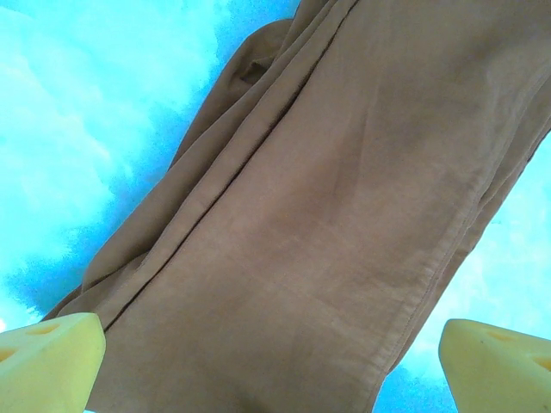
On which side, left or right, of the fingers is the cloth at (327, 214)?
It's right for the cloth.
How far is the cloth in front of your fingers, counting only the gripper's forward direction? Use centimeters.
Roughly 14.7 centimetres ahead of the tips.
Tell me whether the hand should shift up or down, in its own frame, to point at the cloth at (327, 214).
Move down.
